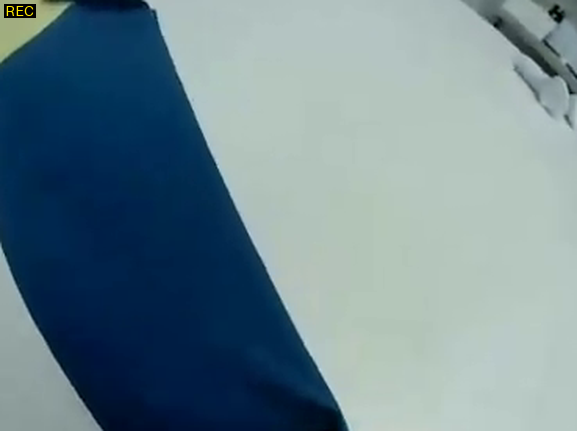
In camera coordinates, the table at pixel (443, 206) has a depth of 192 mm.
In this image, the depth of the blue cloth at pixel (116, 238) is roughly 126 mm.
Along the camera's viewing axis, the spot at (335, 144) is 189 mm out.
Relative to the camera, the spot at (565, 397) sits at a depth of 149 mm.
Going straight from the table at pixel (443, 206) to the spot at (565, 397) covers 173 mm.
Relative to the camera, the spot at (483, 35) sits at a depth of 476 mm.
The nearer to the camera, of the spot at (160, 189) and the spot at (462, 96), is the spot at (160, 189).
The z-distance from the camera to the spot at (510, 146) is 273 mm.
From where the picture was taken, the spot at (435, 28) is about 372 mm away.
